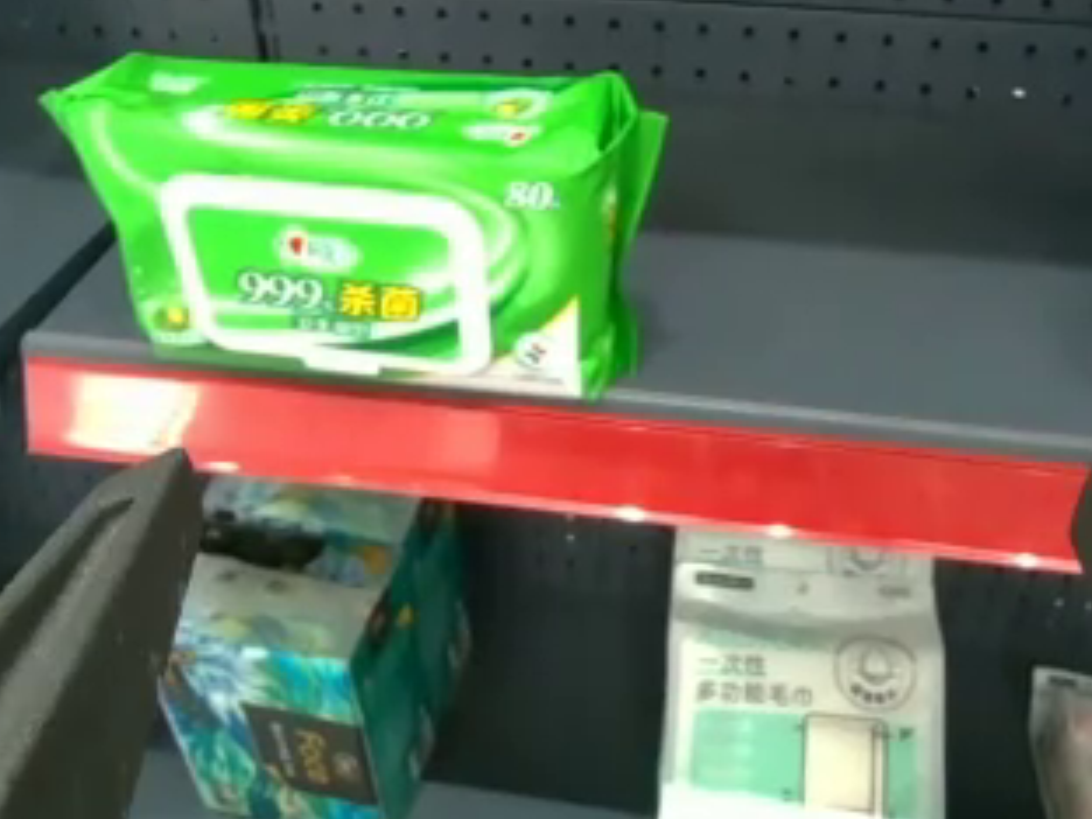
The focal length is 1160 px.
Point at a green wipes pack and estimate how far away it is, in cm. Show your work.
Position in the image: (376, 218)
Edges: (345, 374), (357, 70)
Size in the image = √((357 - 345)² + (374 - 70)²) = 304 px
Physical size ≈ 10.5 cm
Depth = focal length · physical size / size in the image = 1160 · 10.5 / 304 = 40.1 cm
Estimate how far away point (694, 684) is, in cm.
68.3
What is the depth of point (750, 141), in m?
0.584
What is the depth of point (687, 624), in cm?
69.4
